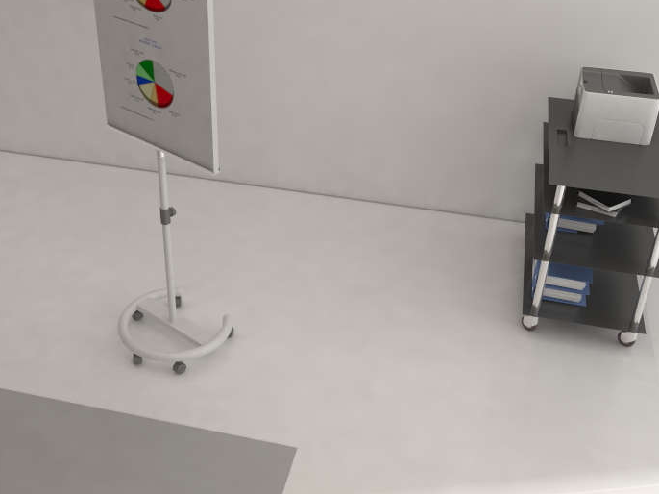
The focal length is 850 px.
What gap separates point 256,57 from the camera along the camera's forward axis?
4930 millimetres

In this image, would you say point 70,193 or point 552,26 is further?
point 70,193

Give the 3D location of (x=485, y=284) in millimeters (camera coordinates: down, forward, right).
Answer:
(197, 4605, 832)

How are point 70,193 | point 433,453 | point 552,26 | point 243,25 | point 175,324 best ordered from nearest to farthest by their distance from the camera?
point 433,453 < point 175,324 < point 552,26 < point 243,25 < point 70,193

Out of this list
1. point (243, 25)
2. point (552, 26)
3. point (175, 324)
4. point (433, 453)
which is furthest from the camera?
point (243, 25)

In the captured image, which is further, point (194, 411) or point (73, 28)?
point (73, 28)

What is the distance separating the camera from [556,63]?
15.1 ft

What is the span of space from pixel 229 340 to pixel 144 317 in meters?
0.47

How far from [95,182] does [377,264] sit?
6.35ft

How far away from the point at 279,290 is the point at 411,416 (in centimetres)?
108

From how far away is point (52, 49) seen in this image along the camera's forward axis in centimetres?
518

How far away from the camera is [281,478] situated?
3.42m

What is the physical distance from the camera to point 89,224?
4.94 meters

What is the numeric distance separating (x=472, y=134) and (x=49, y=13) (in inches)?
103

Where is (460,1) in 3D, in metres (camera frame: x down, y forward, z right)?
(-1.30, 4.53, 0.69)

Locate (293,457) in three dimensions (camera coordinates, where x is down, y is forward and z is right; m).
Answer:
(0.87, 3.51, -0.15)

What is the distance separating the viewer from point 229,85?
16.6 feet

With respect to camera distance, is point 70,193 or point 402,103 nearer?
point 402,103

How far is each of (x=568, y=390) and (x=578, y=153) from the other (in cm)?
110

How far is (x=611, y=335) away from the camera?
14.0 ft

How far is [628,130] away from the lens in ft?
13.5

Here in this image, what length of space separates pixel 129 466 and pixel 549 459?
5.64 feet

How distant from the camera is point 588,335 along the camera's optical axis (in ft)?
14.0
